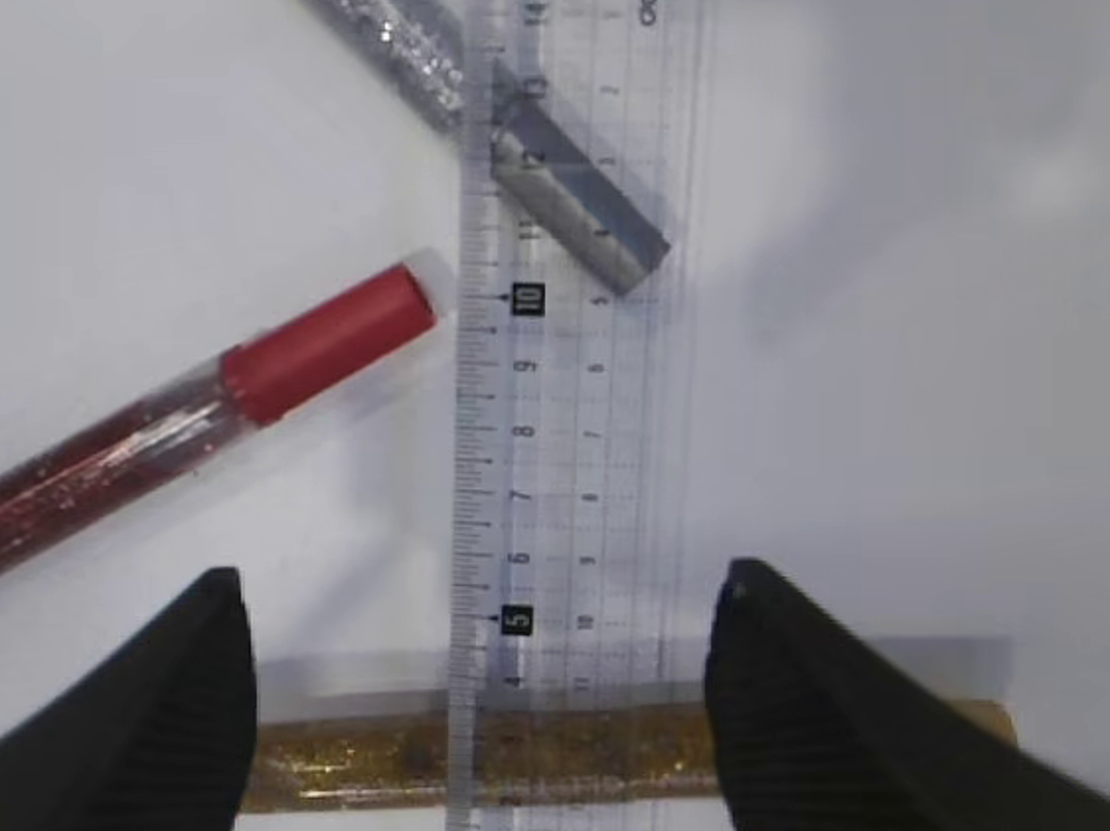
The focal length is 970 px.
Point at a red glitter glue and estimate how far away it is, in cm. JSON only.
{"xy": [127, 454], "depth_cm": 15.3}
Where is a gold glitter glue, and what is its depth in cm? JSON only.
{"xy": [579, 747], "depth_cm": 15.8}
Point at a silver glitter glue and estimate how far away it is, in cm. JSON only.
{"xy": [443, 89], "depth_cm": 14.4}
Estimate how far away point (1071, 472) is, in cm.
15.8
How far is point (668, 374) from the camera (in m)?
0.160
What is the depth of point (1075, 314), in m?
0.154
